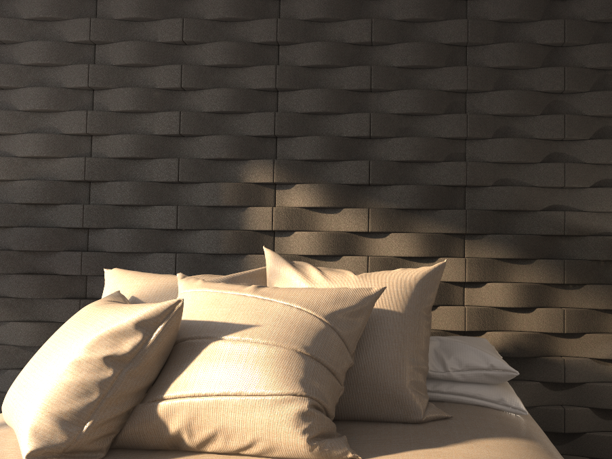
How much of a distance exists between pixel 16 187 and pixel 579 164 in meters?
2.37

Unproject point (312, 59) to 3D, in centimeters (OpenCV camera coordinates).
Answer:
(3, -71, 251)

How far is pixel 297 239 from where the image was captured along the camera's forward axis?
2.51m

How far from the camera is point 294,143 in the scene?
253 cm

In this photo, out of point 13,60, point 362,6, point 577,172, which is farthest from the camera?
point 13,60

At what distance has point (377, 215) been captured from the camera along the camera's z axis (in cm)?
244

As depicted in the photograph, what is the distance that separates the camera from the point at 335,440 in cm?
141

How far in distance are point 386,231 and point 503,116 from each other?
2.25ft

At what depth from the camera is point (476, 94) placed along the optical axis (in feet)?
7.99

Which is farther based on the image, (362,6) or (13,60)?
(13,60)

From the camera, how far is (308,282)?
6.20 ft

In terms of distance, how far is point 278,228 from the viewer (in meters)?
2.50

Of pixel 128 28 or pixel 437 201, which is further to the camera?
pixel 128 28

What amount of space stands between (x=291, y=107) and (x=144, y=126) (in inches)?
25.0

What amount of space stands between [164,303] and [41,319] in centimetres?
143

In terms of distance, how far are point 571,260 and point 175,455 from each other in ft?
5.48

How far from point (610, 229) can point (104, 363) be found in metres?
1.95

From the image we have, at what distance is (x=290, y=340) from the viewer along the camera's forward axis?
1.50 m

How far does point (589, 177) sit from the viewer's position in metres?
2.33

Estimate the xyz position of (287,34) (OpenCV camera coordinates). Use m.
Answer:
(-0.07, -0.82, 2.53)

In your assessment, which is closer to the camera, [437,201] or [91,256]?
[437,201]

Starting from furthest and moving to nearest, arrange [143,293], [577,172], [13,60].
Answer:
[13,60]
[577,172]
[143,293]

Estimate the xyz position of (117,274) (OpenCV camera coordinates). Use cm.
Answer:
(-63, 15, 210)
